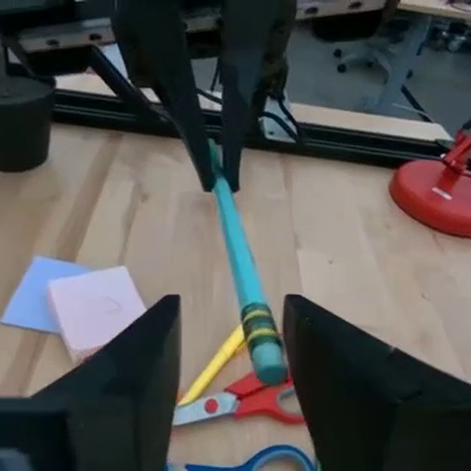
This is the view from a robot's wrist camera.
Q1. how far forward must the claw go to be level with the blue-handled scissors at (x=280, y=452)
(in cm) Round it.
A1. ~13 cm

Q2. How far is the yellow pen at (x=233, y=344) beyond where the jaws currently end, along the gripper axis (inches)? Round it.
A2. ~8 in

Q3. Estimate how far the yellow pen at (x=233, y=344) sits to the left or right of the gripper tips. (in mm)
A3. right: 26 mm

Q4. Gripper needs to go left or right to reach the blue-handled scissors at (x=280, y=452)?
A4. right

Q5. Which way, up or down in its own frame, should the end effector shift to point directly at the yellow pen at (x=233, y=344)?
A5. down

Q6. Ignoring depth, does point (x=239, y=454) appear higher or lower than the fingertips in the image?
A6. lower

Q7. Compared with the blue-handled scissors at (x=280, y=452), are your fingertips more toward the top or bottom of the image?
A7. top

